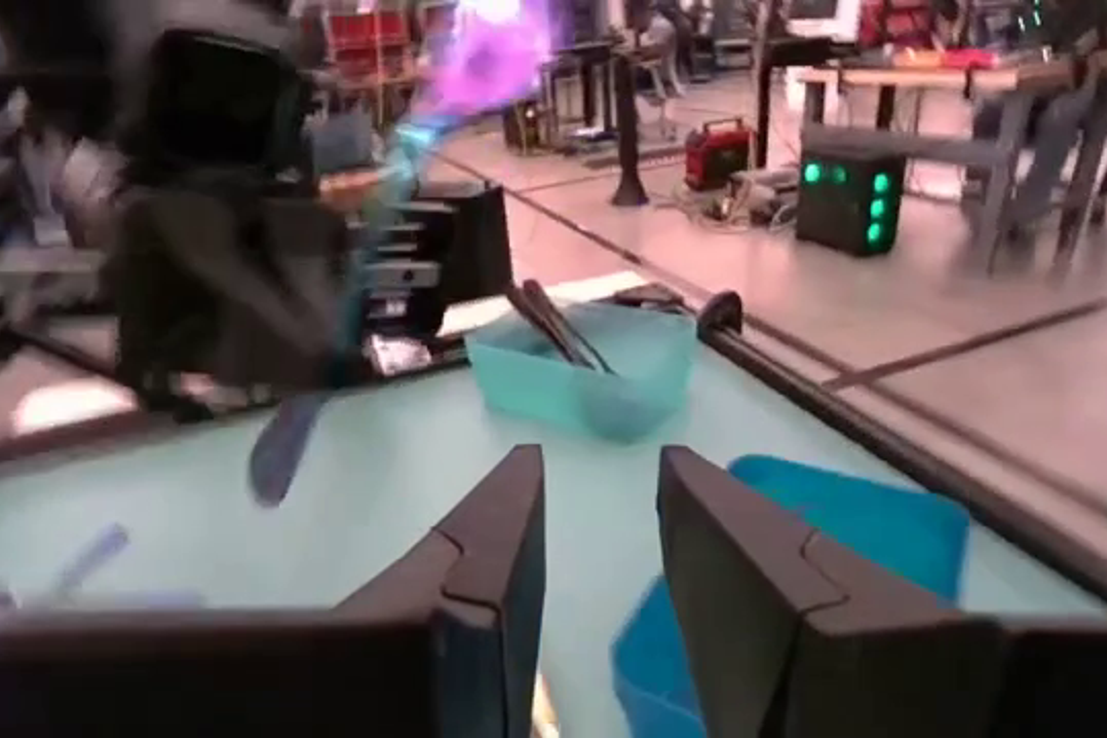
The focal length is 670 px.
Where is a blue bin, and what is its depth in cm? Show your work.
Position in the image: (613, 408)
Endpoints: (470, 351), (687, 383)
Apparent span = sqrt((687 - 470)**2 + (383 - 351)**2) = 219 px
Physical span ~ 19.6 cm
Depth = focal length * physical span / apparent span = 670 * 19.6 / 219 = 60.0 cm
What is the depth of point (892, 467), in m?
0.485
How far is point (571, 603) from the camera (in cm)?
40.2
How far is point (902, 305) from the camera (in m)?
2.716
